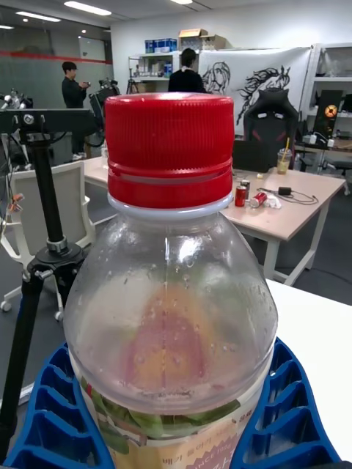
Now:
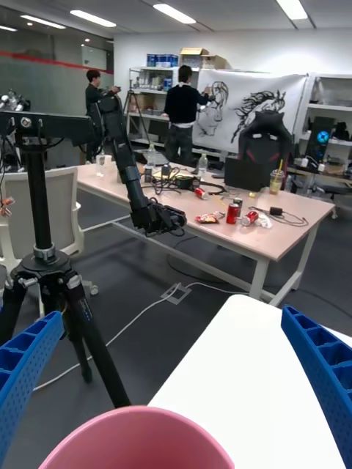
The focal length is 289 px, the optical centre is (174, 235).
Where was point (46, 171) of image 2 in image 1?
[53, 167]
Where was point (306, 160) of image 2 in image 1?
[314, 136]
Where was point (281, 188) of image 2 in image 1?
[290, 167]
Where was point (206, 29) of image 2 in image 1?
[204, 8]
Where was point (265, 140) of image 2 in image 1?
[270, 119]
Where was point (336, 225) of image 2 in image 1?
[348, 201]
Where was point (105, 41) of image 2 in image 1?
[102, 31]
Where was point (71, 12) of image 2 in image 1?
[65, 3]
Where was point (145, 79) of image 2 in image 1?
[145, 66]
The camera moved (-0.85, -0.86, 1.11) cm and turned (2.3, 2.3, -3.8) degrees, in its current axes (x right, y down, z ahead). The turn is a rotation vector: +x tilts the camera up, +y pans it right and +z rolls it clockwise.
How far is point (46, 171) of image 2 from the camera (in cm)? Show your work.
In image 1: (53, 167)
Lens distortion: small
Without the rotation = (53, 167) rotated by (-2.3, -2.3, 3.8) degrees = (45, 170)
Disparity in x = 45 - 46 = -1 px, too small to triangulate
Depth: about 147.2 cm
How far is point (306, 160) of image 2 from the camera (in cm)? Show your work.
In image 1: (314, 136)
Lens distortion: small
Without the rotation = (314, 136) rotated by (-2.3, -2.3, 3.8) degrees = (304, 159)
Disparity in x = 304 - 306 = -2 px, too small to triangulate
Depth: about 315.4 cm
